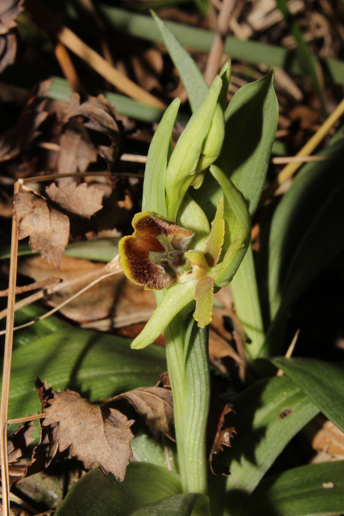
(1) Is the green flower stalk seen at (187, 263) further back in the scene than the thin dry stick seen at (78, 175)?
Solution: No
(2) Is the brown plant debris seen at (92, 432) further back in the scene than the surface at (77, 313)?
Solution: No
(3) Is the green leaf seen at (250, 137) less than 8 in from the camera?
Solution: Yes
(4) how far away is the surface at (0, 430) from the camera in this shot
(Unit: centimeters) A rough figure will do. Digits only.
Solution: 10
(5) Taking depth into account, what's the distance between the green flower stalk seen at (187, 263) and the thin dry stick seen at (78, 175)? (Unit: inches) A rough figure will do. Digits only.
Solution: 2
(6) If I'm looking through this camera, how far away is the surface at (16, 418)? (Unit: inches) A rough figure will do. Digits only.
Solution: 4
